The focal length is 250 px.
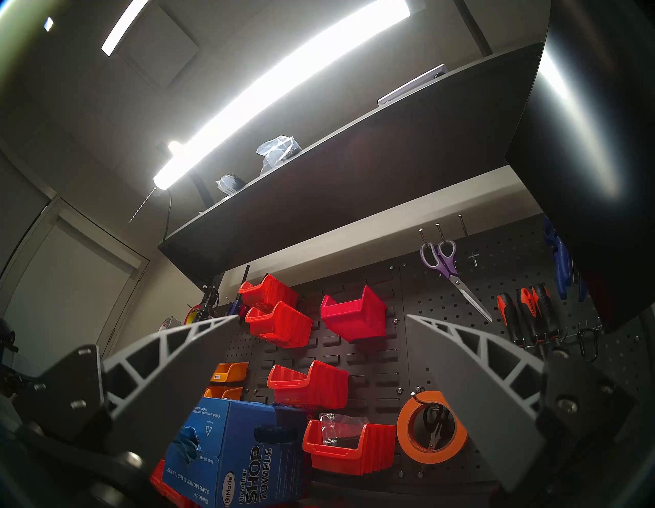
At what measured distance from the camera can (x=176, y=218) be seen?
2677mm

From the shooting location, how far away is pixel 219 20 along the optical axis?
1.234m

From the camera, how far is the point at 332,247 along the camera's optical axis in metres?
1.038

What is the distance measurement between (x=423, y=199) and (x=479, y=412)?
92.7cm

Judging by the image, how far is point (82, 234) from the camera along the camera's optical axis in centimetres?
191.2

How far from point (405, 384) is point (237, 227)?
745 millimetres

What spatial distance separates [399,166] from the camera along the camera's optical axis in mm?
660

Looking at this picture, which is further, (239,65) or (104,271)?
(104,271)

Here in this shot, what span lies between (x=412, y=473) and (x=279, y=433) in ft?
0.827

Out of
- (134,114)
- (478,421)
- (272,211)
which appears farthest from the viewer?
(134,114)

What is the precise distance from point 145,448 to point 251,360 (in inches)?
30.80

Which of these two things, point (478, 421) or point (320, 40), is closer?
point (478, 421)

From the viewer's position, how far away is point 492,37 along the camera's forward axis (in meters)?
1.031

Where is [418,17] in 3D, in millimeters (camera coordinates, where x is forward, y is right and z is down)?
(1107, 518, -1270)

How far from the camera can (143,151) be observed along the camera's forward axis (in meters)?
2.016

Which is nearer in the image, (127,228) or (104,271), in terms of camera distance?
(104,271)

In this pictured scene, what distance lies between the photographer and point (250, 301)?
70.7cm

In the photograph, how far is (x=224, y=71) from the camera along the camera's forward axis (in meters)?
1.494

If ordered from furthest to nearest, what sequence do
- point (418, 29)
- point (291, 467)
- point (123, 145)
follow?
point (123, 145) → point (418, 29) → point (291, 467)

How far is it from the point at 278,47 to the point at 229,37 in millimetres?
316

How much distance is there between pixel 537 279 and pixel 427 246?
22.8 cm

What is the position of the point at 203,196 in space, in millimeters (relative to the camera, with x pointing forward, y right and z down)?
(1334, -663, -305)

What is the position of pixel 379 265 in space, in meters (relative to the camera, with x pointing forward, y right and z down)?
(0.693, 0.157, 0.039)
